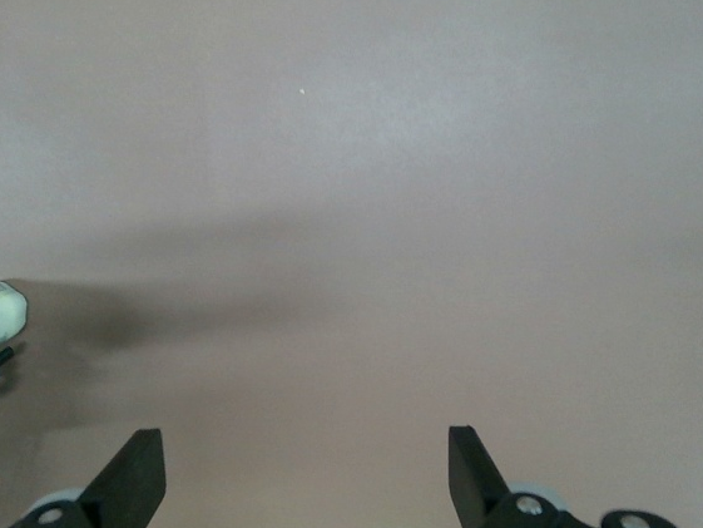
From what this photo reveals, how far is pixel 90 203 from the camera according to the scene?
0.557 meters

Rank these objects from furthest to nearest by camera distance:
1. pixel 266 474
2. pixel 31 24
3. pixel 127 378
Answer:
1. pixel 266 474
2. pixel 127 378
3. pixel 31 24

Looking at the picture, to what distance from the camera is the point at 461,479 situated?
136mm

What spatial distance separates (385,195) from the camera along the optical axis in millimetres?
581

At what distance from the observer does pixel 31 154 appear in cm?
54.0

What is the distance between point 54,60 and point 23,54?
0.034 m

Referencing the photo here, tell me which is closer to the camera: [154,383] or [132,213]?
[132,213]

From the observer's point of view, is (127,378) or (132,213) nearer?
(132,213)

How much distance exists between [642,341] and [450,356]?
0.257 meters

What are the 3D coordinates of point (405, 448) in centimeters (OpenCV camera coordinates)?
(7.2, 24.7, 65.3)

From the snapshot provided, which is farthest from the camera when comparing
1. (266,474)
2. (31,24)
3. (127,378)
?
(266,474)

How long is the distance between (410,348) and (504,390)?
142mm

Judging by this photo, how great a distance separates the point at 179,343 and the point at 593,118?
22.51 inches

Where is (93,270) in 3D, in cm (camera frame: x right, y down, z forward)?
(-31.1, 0.8, 57.3)

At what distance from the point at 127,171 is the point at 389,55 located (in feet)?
1.081

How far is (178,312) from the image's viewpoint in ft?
1.940

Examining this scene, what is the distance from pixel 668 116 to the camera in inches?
23.07

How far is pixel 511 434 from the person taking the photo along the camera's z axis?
2.168ft

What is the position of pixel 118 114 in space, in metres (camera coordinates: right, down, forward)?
(-0.265, -0.170, 0.540)

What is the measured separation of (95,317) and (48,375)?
10.0 centimetres

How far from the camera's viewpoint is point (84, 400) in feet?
1.986

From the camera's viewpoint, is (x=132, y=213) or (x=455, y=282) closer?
(x=132, y=213)

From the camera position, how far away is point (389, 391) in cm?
63.4
